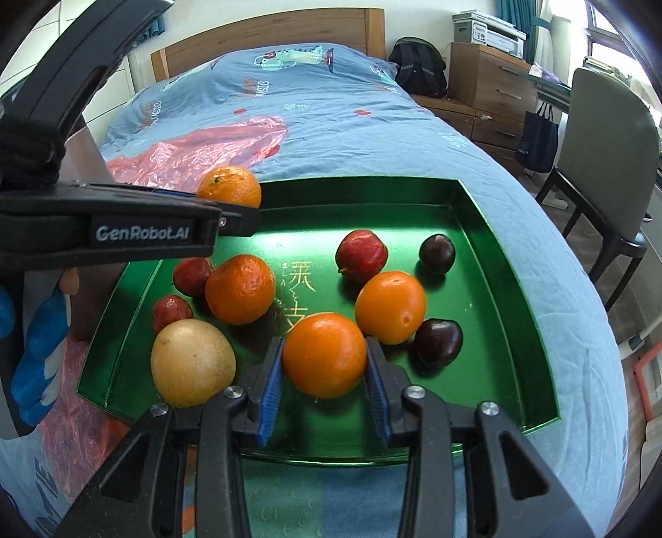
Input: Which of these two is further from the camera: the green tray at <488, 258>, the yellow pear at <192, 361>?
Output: The green tray.
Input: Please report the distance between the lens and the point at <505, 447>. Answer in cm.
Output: About 4.6 cm.
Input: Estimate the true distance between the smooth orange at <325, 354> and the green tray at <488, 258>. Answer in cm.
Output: About 15.0 cm.
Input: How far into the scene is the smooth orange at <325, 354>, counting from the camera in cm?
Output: About 9.2 cm.
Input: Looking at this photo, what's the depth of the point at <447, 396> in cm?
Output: About 12.0 cm.
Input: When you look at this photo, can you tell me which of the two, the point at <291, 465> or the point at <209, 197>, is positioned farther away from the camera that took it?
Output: The point at <209, 197>.
